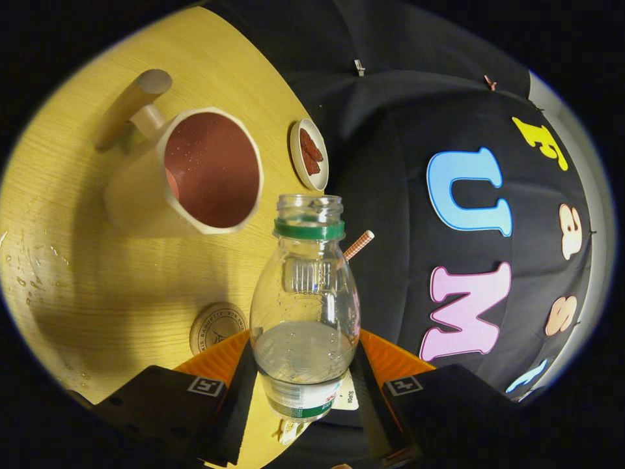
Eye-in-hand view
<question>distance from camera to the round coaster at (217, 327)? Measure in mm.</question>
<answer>about 192 mm</answer>
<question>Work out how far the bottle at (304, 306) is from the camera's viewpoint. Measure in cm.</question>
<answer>about 9.3 cm</answer>
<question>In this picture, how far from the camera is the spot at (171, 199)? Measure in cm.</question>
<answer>about 7.6 cm</answer>
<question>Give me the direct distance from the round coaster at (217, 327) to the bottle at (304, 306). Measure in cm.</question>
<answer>about 15.9 cm</answer>
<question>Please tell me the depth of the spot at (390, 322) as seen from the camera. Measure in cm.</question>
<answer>about 55.0 cm</answer>
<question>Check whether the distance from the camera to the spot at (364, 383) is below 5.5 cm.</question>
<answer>no</answer>
